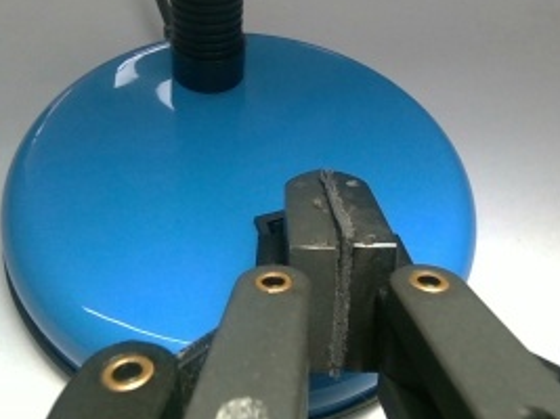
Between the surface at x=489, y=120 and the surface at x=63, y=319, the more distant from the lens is the surface at x=489, y=120.
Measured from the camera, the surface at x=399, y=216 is 125 millimeters away.
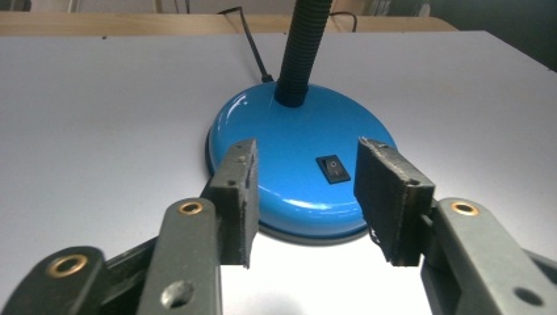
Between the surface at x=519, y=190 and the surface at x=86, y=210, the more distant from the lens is the surface at x=519, y=190.
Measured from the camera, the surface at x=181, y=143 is 210 millimeters away.
